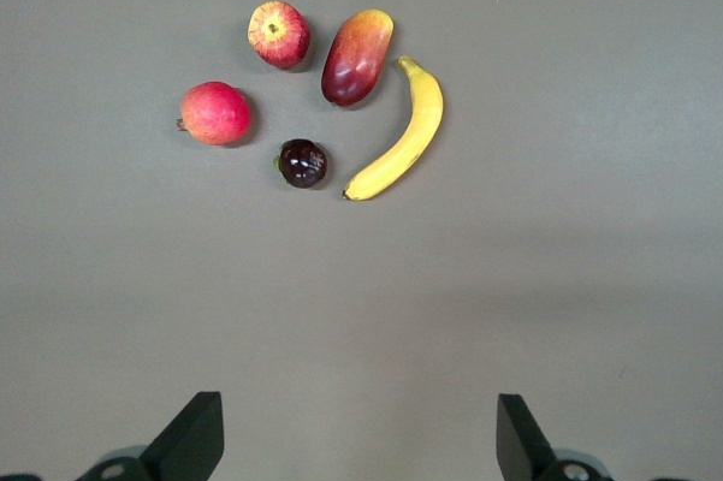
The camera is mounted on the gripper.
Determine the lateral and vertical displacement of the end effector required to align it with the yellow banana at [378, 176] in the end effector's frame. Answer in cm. The gripper should go 0.3 centimetres to the left and 10.7 centimetres up.
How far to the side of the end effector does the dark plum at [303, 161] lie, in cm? Around 9.3 centimetres to the left.
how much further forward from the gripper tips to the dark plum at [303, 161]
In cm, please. 41.1 centimetres forward.
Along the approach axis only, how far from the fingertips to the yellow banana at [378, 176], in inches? The yellow banana at [378, 176]: 16.7 inches.
